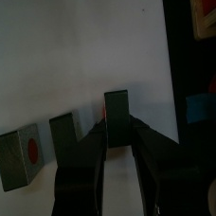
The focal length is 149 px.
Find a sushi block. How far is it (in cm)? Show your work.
Pixel: (117, 105)
Edge pixels: (106, 120), (129, 118)
Size in the image = sqrt((129 - 106)**2 + (120 - 118)**2) = 23 px
Physical size ~ 2.0 cm
Depth = focal length * physical size / size in the image = 149 * 2.0 / 23 = 13.0 cm
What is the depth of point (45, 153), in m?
0.16
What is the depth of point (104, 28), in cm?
15.9
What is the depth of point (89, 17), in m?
0.16
